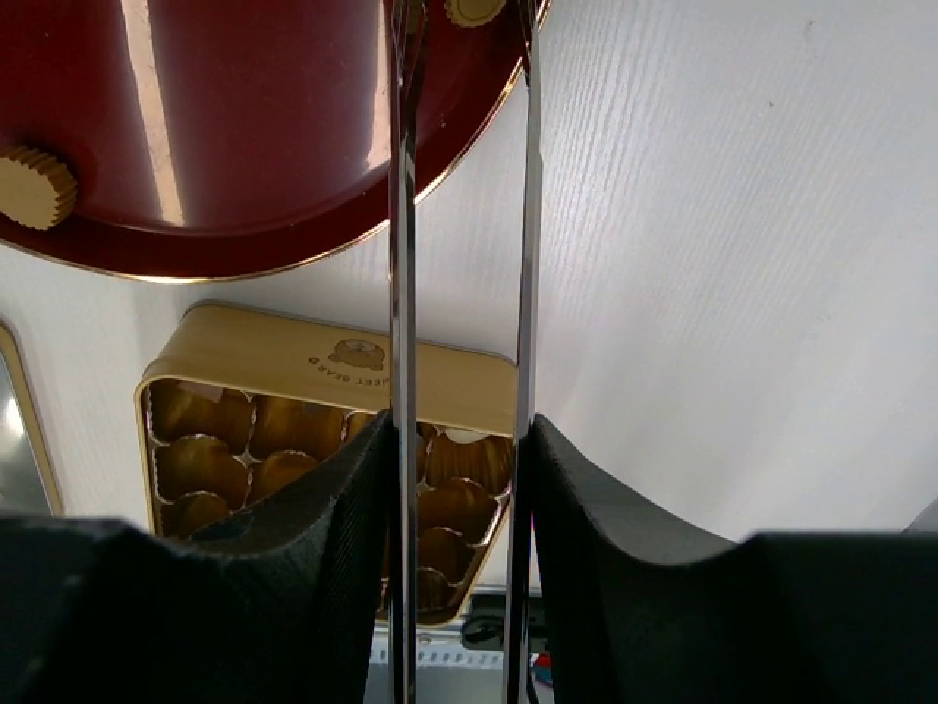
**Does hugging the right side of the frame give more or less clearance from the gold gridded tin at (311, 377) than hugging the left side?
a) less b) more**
b

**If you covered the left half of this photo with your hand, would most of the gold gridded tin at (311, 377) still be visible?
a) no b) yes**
a

